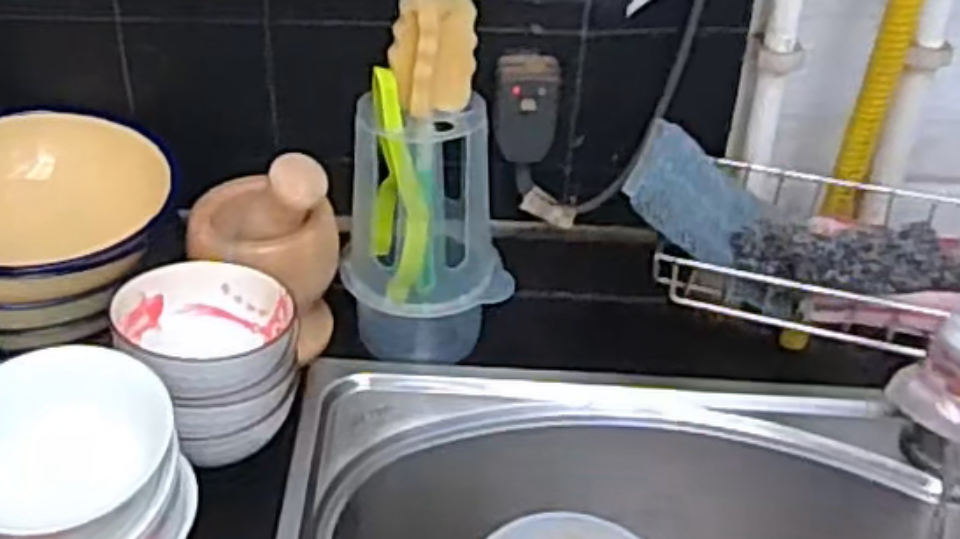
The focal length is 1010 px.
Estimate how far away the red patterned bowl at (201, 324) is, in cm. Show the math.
Edge pixels: (110, 325), (295, 325)
Real size ≈ 11.2 cm
Size in pixels = 295 - 110 = 185 px
Distance from the camera = focal length × real size / size in pixels = 1010 × 11.2 / 185 = 61.1 cm
